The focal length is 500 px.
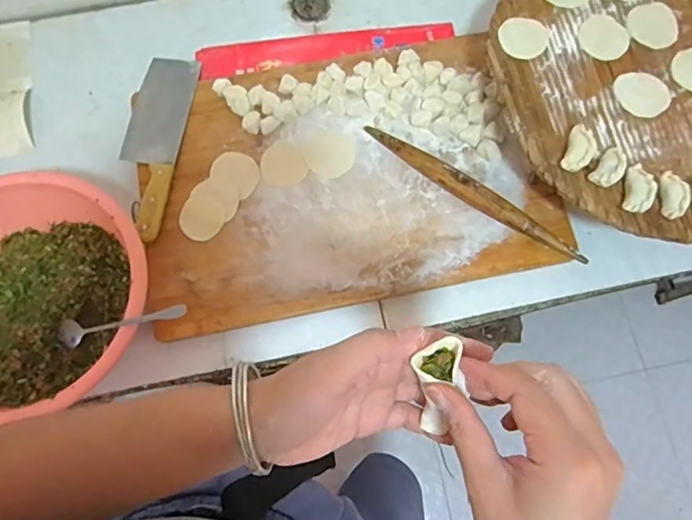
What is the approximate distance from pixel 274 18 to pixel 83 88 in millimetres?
310

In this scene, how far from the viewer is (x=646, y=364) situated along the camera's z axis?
1.35 meters

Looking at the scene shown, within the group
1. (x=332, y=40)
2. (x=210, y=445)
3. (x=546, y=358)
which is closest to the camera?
(x=210, y=445)

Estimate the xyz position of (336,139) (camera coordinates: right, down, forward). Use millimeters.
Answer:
(-14, -170, 702)

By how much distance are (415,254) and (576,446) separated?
0.45 meters

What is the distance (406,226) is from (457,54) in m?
0.29

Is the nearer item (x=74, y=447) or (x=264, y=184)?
(x=74, y=447)

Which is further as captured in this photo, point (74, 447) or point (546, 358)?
point (546, 358)

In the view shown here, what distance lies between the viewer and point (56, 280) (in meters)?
0.61

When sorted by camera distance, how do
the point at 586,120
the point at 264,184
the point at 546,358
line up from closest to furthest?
1. the point at 586,120
2. the point at 264,184
3. the point at 546,358

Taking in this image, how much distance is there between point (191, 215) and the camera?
2.207ft

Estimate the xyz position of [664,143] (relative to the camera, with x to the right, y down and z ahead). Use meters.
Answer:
(0.384, -0.140, 0.599)

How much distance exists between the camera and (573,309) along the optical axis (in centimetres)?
139.6

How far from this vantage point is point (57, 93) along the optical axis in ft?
2.44

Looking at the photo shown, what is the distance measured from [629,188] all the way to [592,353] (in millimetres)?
939

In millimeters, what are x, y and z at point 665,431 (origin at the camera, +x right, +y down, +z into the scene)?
(830, 445, 1293)

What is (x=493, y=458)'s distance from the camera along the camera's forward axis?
24.5 centimetres

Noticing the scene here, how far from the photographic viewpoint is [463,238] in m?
0.67

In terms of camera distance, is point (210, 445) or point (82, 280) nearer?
point (210, 445)

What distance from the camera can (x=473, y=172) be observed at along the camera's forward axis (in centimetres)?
69.9

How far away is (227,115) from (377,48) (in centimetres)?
25.2

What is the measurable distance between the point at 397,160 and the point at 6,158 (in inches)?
22.11

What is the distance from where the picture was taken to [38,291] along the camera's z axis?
0.60 metres
